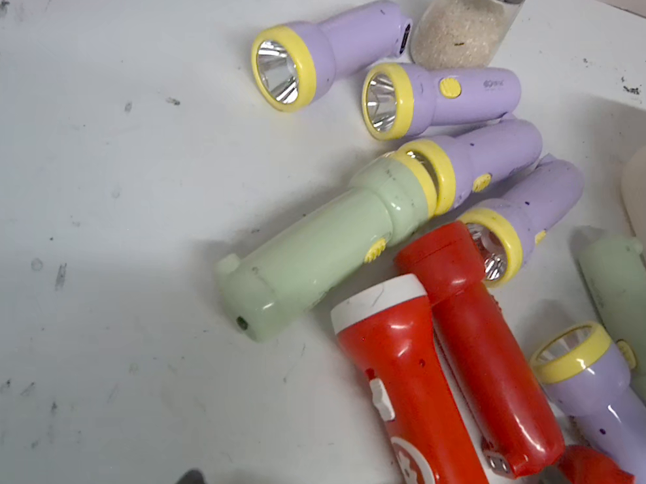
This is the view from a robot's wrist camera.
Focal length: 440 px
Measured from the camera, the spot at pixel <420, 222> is 23.7 cm away.
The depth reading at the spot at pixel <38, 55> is 25.0 cm.
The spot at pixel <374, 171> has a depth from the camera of 23.3 cm.
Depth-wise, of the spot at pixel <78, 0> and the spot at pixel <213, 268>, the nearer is the spot at pixel <213, 268>.
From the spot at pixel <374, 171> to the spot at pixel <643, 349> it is 20.7 cm.
